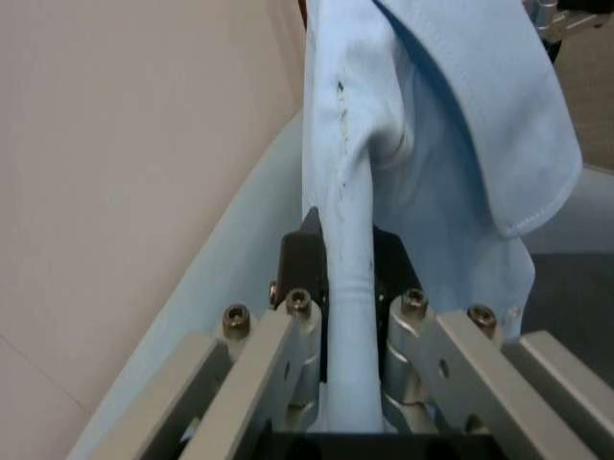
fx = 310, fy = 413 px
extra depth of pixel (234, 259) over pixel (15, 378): 157 millimeters
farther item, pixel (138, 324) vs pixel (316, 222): pixel (138, 324)
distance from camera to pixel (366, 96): 122 millimeters
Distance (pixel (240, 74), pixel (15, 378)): 549 millimeters
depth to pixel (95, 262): 446 millimeters
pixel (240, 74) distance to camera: 695 millimeters
